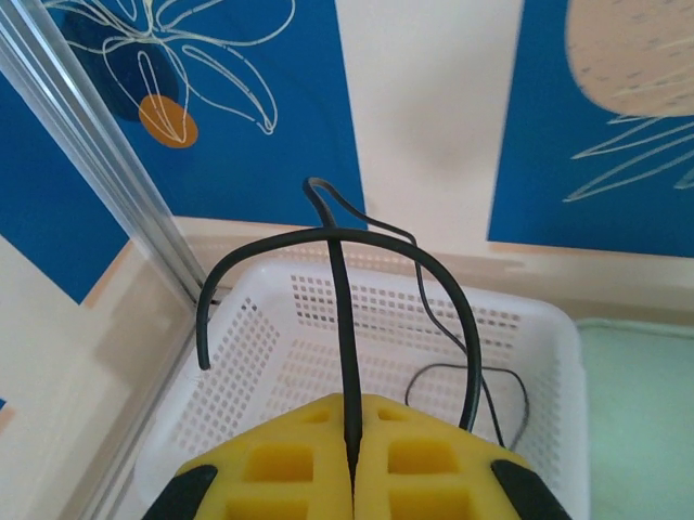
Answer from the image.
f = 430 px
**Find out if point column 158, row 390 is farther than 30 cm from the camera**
Yep

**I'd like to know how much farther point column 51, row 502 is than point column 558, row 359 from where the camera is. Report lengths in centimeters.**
6.9 cm

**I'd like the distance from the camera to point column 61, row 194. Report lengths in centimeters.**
41.9 cm

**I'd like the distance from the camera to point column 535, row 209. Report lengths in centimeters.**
38.9 cm

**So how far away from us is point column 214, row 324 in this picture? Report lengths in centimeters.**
44.2 cm

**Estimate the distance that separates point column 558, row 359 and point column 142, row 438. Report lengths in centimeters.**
45.6 cm

